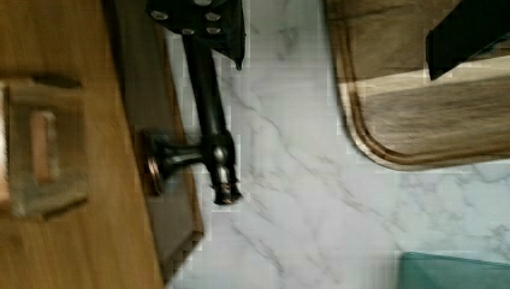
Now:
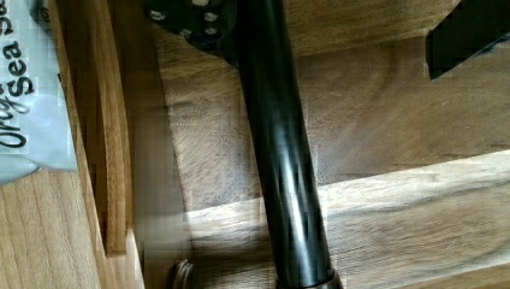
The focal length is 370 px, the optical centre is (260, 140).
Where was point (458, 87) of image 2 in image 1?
out of view
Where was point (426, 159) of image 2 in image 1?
out of view
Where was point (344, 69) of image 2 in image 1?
out of view
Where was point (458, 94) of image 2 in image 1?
out of view
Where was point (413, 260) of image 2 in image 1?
out of view
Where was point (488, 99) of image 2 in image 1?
out of view
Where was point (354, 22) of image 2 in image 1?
out of view
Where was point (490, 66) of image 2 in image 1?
out of view
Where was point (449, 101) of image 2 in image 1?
out of view
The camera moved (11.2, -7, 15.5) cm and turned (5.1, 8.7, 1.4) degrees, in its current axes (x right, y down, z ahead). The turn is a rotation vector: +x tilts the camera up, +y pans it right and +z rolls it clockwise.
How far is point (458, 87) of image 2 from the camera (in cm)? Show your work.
Match in image 1: out of view, so can't triangulate
Estimated depth ≈ 21.5 cm
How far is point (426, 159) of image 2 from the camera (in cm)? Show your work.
Match in image 1: out of view, so can't triangulate
Estimated depth ≈ 21.3 cm
